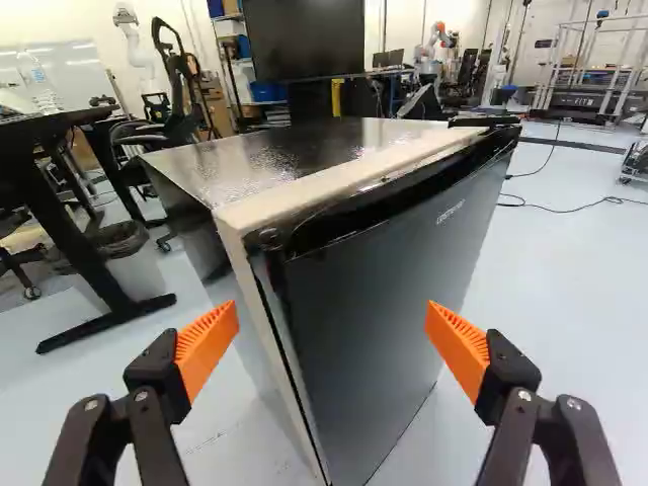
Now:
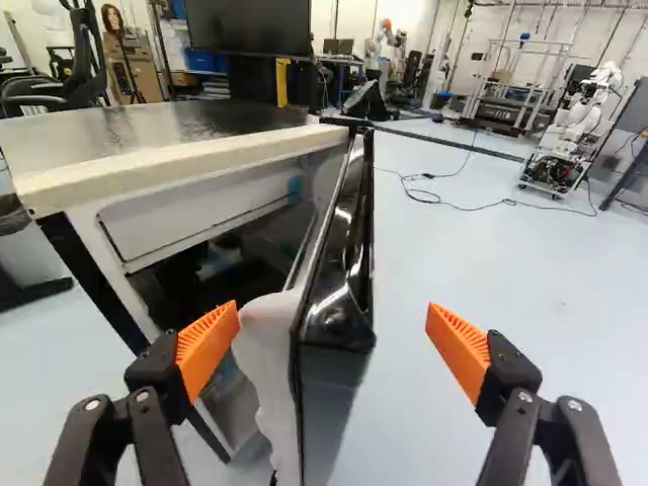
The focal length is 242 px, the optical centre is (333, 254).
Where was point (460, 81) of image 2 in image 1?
[523, 72]
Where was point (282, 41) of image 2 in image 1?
[336, 62]
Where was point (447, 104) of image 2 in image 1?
[512, 98]
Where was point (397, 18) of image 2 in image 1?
[448, 20]
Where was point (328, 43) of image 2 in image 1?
[377, 56]
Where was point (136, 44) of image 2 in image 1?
[209, 85]
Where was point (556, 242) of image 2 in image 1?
out of view
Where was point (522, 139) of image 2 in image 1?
[611, 126]
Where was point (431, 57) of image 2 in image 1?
[488, 52]
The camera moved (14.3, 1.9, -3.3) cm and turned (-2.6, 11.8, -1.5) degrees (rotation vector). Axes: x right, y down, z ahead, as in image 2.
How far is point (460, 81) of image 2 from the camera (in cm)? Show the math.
Same point in image 1: (523, 72)
Lens distortion: small
With the camera's turn undone = (523, 72) rotated by (2.6, -11.8, 1.5) degrees = (461, 83)
Disparity in y = 83 - 81 = 2 px, too small to triangulate
Depth by eye: about 767.4 cm
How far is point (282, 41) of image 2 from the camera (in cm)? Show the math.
Same point in image 1: (336, 62)
Lens distortion: small
With the camera's turn undone = (336, 62) rotated by (2.6, -11.8, 1.5) degrees = (290, 39)
Disparity in x = 290 - 282 = 8 px, too small to triangulate
Depth by eye: about 320.8 cm
